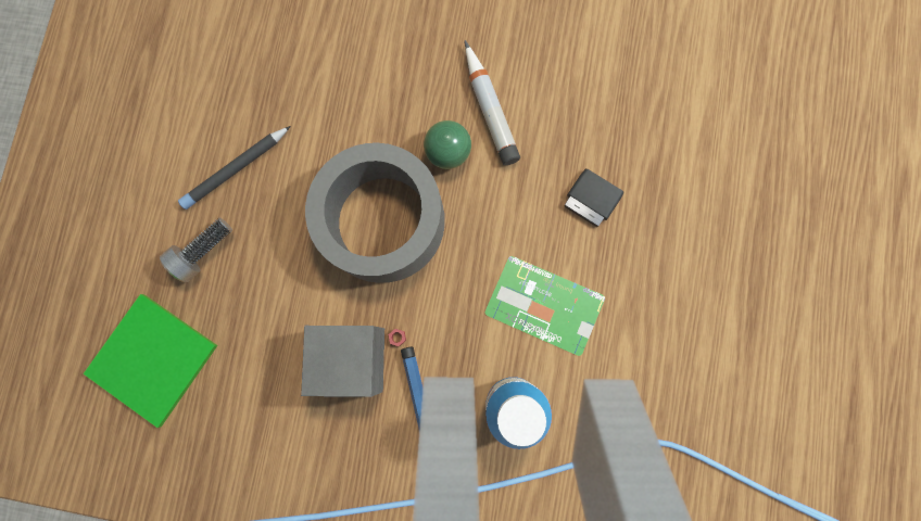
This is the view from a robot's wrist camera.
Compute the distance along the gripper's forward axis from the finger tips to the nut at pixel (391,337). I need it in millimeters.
315 millimeters.
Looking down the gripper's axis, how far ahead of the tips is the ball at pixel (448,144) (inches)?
14.8 inches.
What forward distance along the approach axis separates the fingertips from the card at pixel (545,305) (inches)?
13.0 inches.
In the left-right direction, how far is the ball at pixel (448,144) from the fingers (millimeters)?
Left: 19 millimeters.
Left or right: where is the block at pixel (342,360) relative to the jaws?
Left.
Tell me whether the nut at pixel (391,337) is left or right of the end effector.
Left.
